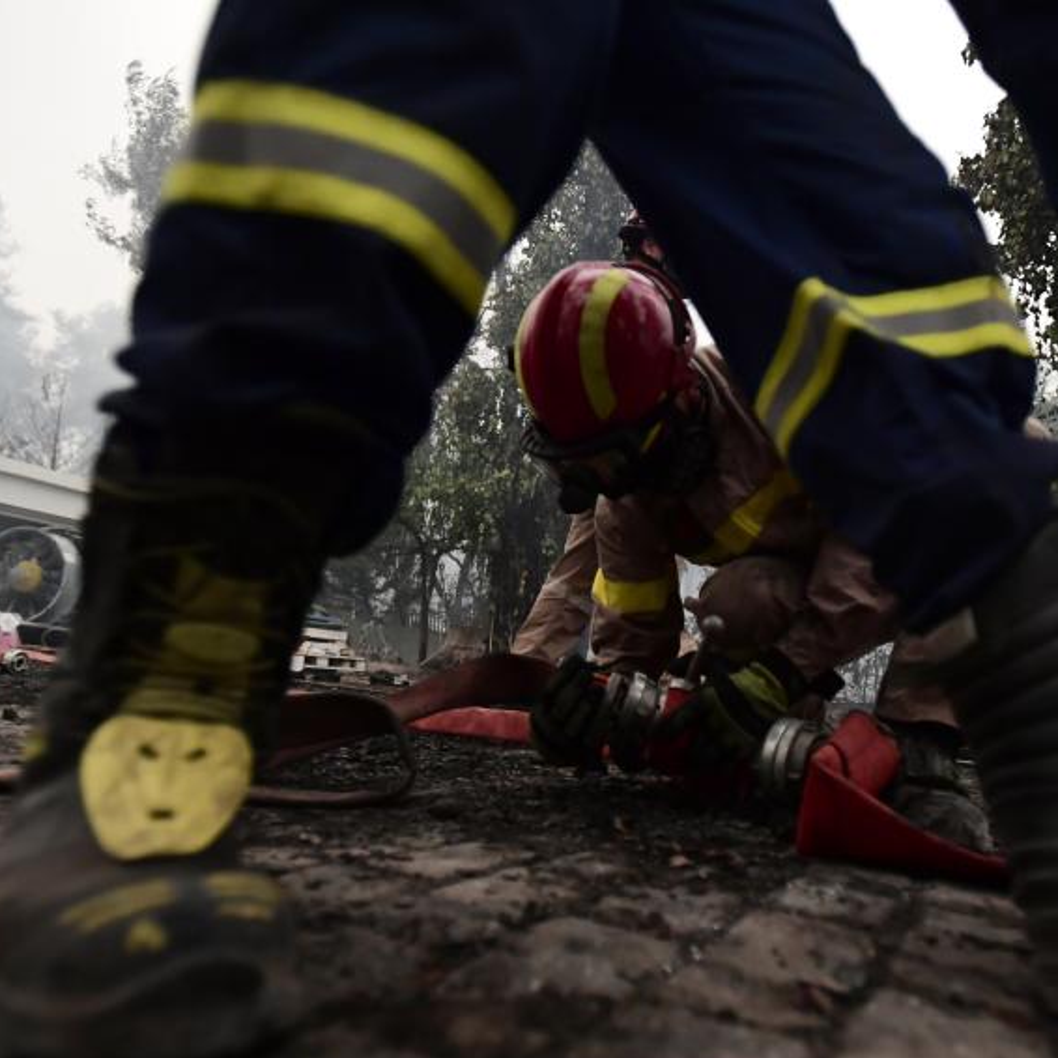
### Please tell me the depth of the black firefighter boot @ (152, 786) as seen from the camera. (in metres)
0.560 m

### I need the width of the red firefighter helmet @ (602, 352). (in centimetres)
23.6 cm

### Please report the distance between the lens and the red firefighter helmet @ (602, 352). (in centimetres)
155.8 cm

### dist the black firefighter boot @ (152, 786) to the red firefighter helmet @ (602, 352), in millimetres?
1104 mm

